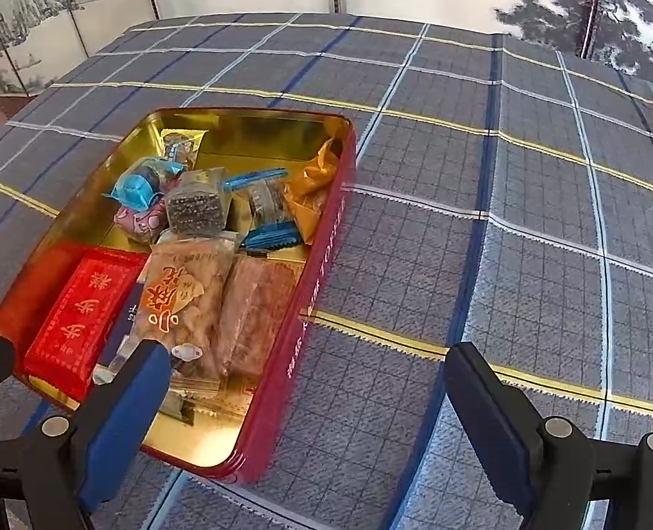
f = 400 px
Point x=145, y=25 closer than point x=622, y=380?
No
Which of the two, point x=140, y=0 or point x=429, y=425, is further from the camera?
Point x=140, y=0
Point x=288, y=348 is less than 300 mm from camera, true?
Yes
Could you estimate how far point x=335, y=439 is from the camera (millimetres)?
Around 185 mm
How far away does point x=589, y=362 sit from the point where this was shot (millimetres)?
Around 194 mm
